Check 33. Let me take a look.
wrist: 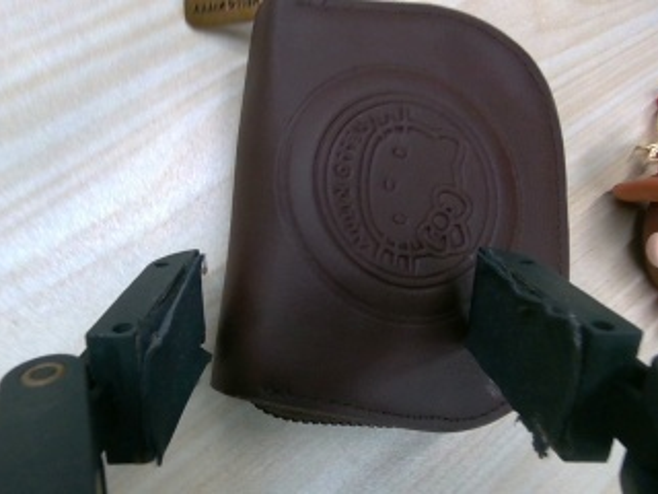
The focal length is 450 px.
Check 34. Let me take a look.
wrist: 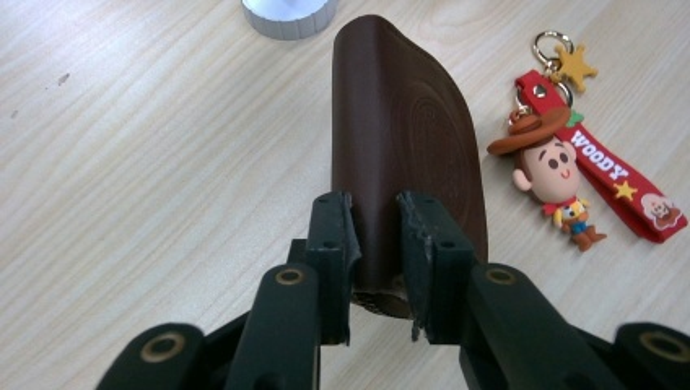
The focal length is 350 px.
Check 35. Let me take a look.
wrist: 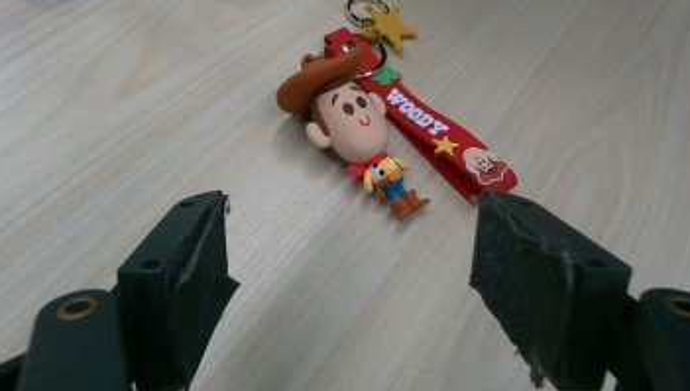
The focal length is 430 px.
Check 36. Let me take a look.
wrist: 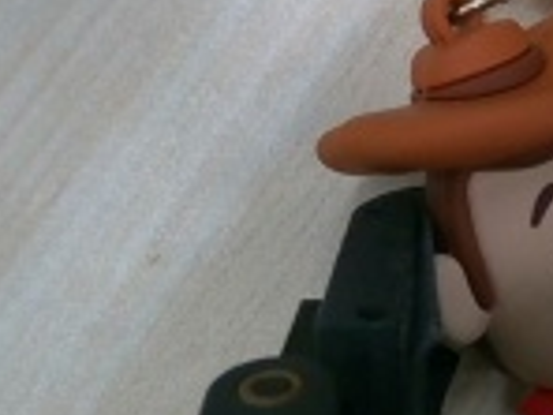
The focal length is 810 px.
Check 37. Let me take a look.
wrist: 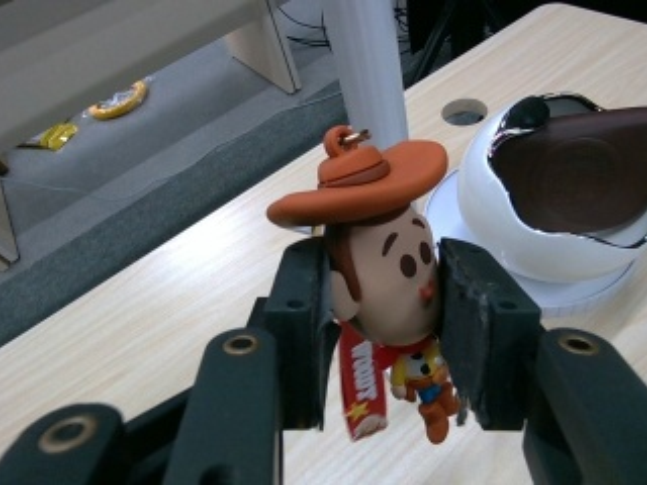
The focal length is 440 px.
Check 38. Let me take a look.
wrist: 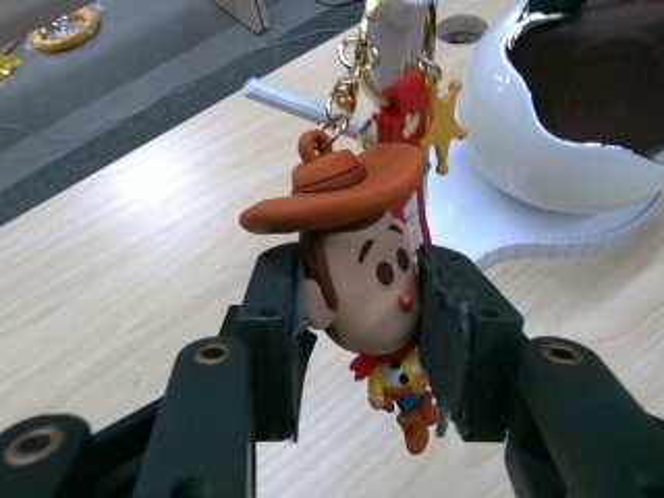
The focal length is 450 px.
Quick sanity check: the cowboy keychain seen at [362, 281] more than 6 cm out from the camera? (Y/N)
Y
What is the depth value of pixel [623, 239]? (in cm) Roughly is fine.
28 cm
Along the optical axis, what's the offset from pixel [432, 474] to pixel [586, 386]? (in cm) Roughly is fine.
-17 cm
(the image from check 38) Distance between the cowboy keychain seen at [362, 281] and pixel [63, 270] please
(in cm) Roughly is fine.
33 cm
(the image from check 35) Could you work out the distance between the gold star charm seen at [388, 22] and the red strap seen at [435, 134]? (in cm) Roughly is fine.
7 cm
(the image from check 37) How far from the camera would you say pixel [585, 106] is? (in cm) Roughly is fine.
30 cm
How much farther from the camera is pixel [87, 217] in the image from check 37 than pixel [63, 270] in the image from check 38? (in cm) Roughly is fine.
147 cm
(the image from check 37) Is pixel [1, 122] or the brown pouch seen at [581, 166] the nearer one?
the brown pouch seen at [581, 166]
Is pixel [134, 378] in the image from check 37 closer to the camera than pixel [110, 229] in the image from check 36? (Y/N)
N
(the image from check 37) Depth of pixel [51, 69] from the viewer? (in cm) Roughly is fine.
140 cm
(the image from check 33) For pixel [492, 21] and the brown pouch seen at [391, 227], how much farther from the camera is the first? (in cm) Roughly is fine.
5 cm
